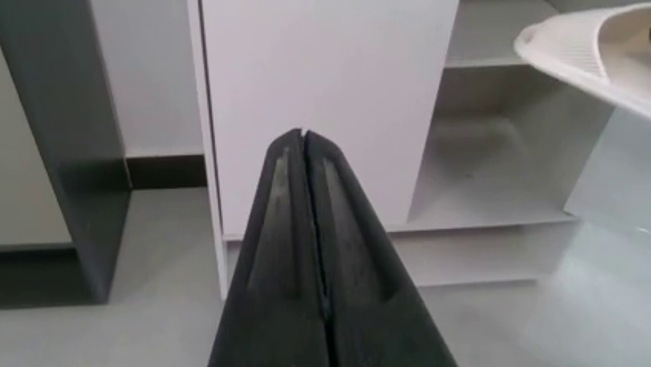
**Is the spot at pixel 140,115 located more distant from the camera compared to the spot at pixel 244,140?**
Yes

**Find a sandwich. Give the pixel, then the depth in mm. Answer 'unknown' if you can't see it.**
unknown

**Point to the bottom shelf, then give the depth in mm. Answer 'unknown' if you can't see it.**
487,186, 745 millimeters

